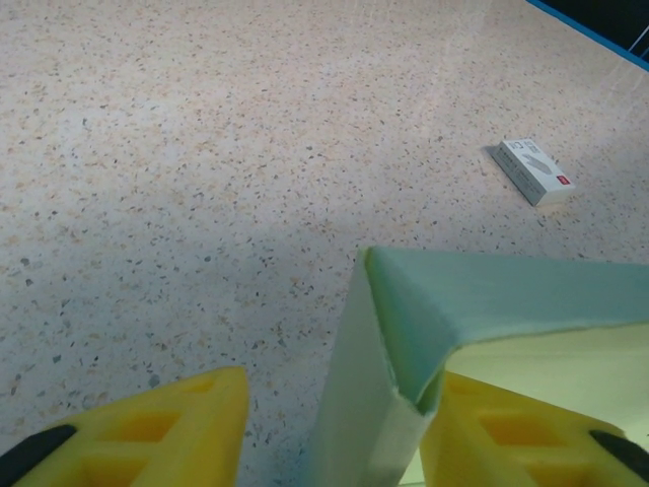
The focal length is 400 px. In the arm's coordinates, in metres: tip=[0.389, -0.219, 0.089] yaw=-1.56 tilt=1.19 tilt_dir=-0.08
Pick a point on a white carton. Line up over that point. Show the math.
White carton: pixel (534, 170)
Spot straight below the gripper: (287, 458)
Error right in the image ≈ 0.159 m
Error up in the image ≈ 0.186 m
Image right, in the arm's axes = (cos(yaw), sin(yaw)) = (cos(-1.56), sin(-1.56)) = (0.011, -1.000)
Image up, in the arm's axes = (-sin(yaw), cos(yaw)) = (1.000, 0.011)
Move = error right · image right + error up · image up = 0.159 · (0.011, -1.000) + 0.186 · (1.000, 0.011) = (0.188, -0.157) m
Goal = tip + move = (0.389, -0.219) + (0.188, -0.157) = (0.577, -0.376) m
Distance to move = √(0.188² + (-0.157)²) = 0.245 m
Lined up before moving (within 0.02 m)? 0.245 ≥ 0.02, so no
